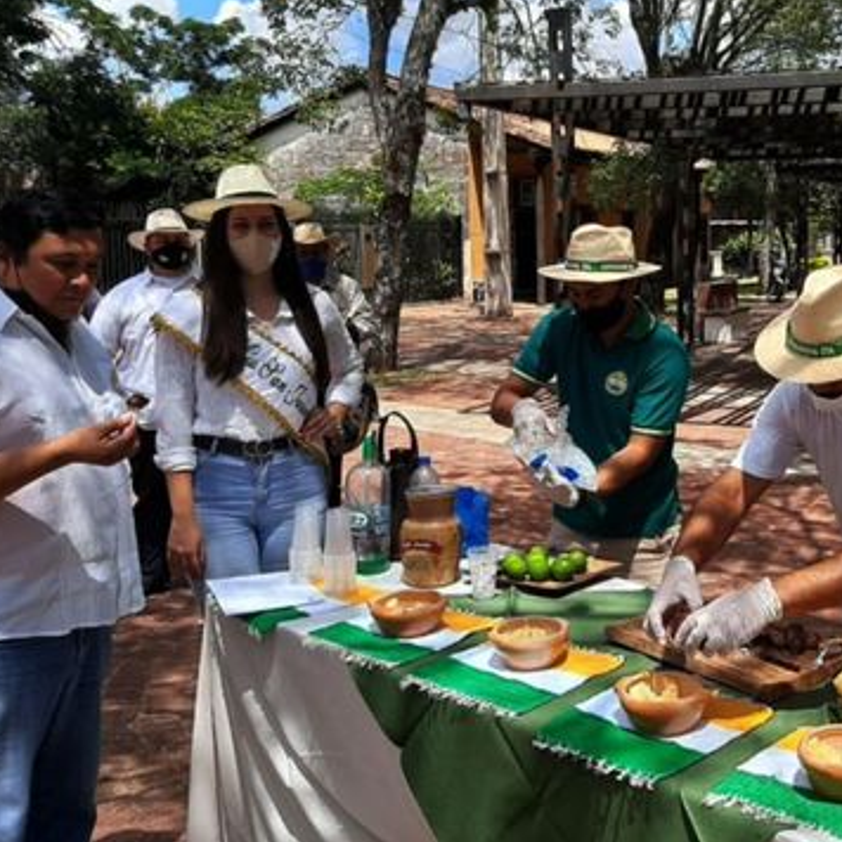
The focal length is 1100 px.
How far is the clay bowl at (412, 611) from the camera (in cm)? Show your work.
Edge pixels: (368, 610), (446, 610)
Real span: about 18.7 cm
Span in pixels = 446 - 368 = 78 px
Distance from the camera = focal length * real span / span in pixels = 1100 * 18.7 / 78 = 263.7 cm
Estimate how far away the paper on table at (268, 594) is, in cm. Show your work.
Edge pixels: (211, 599), (319, 588)
Real span: about 29.5 cm
Span in pixels = sqrt((319 - 211)^2 + (599 - 588)^2) = 109 px
Distance from the camera = focal length * real span / span in pixels = 1100 * 29.5 / 109 = 297.7 cm
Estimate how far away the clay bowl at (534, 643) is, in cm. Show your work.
Edge pixels: (489, 642), (570, 642)
Real span: about 17.9 cm
Span in pixels = 570 - 489 = 81 px
Distance from the camera = focal length * real span / span in pixels = 1100 * 17.9 / 81 = 243.1 cm
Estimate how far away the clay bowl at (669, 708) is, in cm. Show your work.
Edge pixels: (618, 698), (711, 698)
Real span: about 17.7 cm
Span in pixels = 711 - 618 = 93 px
Distance from the camera = focal length * real span / span in pixels = 1100 * 17.7 / 93 = 209.4 cm
